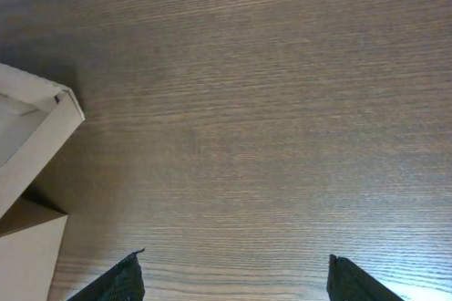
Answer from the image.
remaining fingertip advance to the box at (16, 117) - 214 millimetres
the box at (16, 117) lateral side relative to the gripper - left
